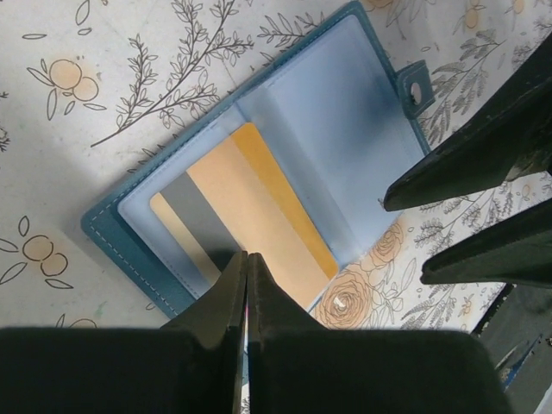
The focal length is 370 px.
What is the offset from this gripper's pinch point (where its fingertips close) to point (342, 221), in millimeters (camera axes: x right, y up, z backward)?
(42, 14, -26)

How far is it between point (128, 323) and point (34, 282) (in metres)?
0.038

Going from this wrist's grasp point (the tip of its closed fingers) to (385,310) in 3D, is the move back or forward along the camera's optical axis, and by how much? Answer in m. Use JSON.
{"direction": "forward", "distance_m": 0.068}

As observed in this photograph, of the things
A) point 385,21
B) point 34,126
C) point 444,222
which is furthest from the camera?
point 444,222

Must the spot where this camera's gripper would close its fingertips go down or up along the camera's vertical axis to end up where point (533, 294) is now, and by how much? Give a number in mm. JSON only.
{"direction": "down", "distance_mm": 47}

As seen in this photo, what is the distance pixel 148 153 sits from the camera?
139 millimetres

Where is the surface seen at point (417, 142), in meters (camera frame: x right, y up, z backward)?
(0.072, 0.033, -0.195)

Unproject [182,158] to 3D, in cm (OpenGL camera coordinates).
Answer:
(-3.4, 1.8, -13.4)

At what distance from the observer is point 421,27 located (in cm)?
20.3

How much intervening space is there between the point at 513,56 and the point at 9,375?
11.84 inches

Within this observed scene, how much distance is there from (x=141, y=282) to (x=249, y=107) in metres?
0.080

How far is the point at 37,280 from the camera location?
0.409 feet

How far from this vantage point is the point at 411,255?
0.222m

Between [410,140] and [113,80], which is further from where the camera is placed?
[410,140]

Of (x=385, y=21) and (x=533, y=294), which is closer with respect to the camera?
(x=385, y=21)

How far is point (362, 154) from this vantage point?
17.7 centimetres

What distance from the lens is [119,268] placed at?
13.9 centimetres

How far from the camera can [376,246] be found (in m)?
0.207

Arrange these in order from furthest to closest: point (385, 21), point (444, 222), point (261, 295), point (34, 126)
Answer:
point (444, 222)
point (385, 21)
point (34, 126)
point (261, 295)

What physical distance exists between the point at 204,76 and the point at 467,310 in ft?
0.748

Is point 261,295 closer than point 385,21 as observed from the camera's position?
Yes

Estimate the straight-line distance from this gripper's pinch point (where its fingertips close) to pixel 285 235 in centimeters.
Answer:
2.2

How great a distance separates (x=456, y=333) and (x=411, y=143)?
173 millimetres

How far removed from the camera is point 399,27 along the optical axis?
195mm

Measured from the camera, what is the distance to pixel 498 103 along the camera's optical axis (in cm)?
13.6

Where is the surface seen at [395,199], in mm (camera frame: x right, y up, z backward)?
(48, 3, -155)

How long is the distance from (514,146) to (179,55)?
13.2cm
